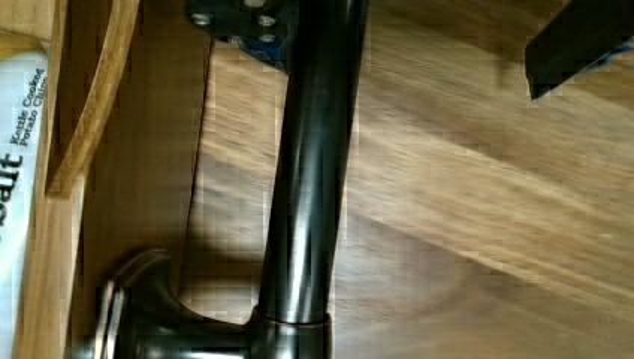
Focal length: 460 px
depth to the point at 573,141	206 mm.
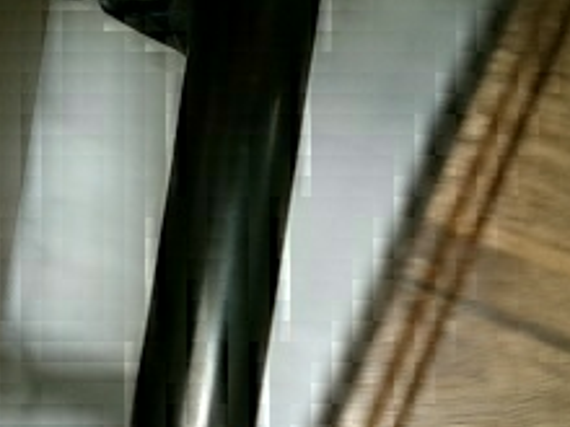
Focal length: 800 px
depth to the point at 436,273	201 mm.
